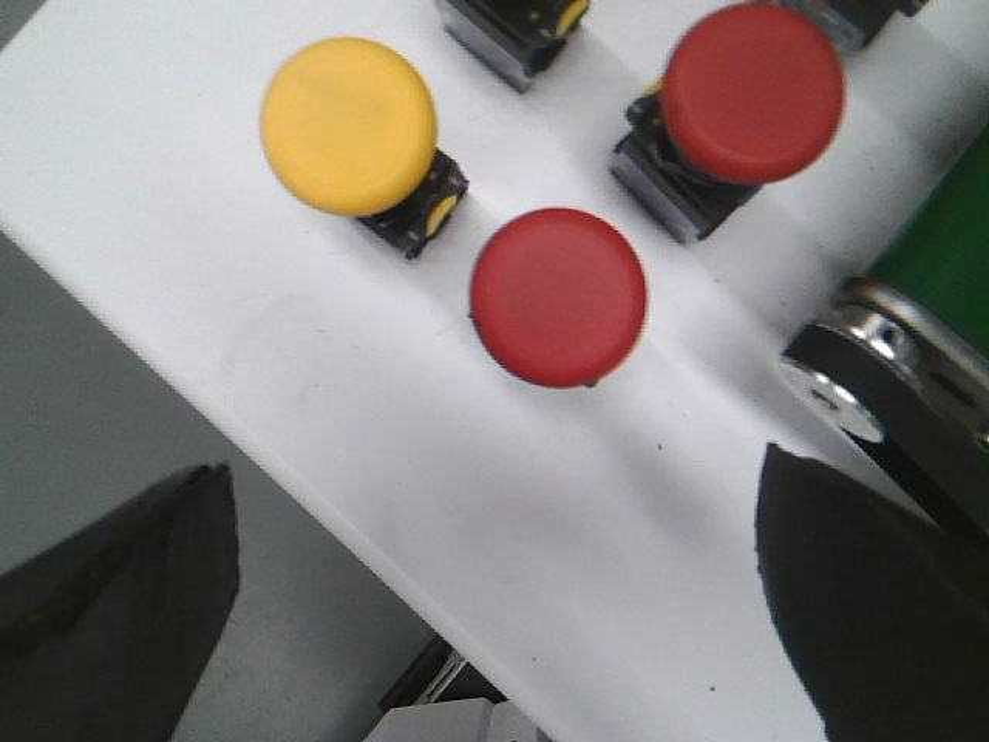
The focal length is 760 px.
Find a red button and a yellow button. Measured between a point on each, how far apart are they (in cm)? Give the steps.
Red button: at (558, 286), depth ≈ 16.0 cm
Yellow button: at (348, 116), depth ≈ 16.1 cm
Difference in the image plane ≈ 5.7 cm
Depth difference = 16.1 - 16.0 = 0.1 cm
Total distance = √(difference in the image plane² + depth difference²) = √(5.7² + 0.1²) = 5.7 cm
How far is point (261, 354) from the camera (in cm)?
23.3
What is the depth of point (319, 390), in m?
0.233
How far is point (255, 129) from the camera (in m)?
0.237
